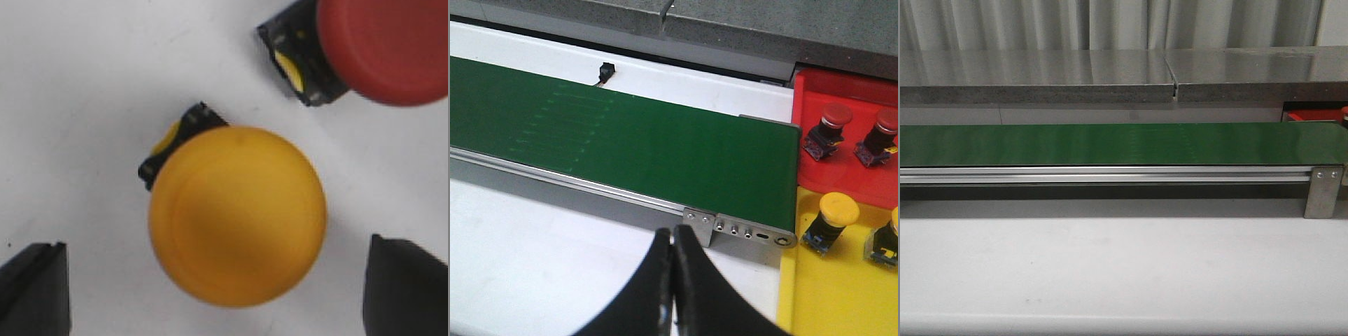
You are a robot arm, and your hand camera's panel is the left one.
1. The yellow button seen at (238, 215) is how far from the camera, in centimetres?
11.8cm.
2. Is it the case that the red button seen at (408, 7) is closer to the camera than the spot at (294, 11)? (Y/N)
Y.
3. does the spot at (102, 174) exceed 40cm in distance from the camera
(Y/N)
N.
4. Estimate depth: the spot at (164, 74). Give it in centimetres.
18.9cm.
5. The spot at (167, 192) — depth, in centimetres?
11.8cm.
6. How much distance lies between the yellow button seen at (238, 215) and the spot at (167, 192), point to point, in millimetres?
15mm.
